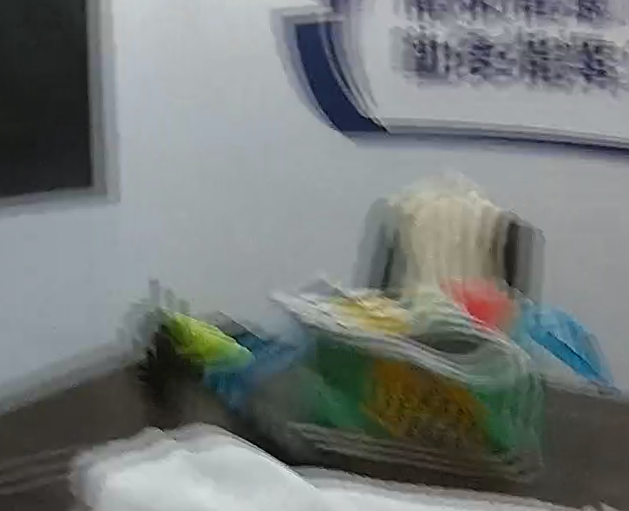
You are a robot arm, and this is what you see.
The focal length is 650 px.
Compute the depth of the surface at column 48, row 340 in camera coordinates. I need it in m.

2.352m

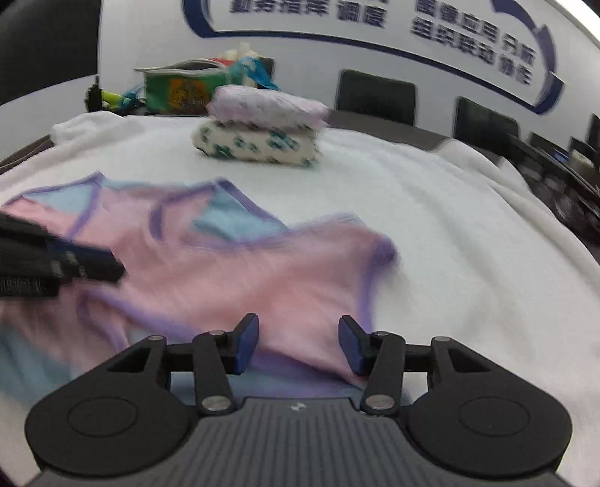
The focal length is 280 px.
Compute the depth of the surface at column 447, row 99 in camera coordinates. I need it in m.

2.068m

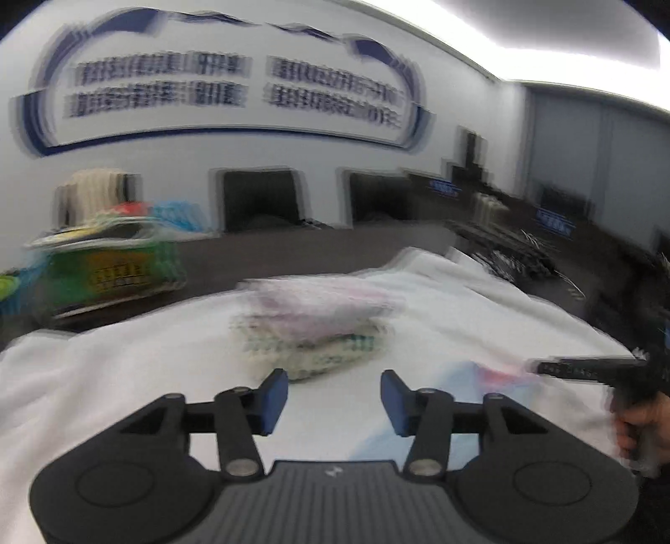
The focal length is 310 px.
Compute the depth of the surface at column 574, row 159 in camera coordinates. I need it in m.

2.815m

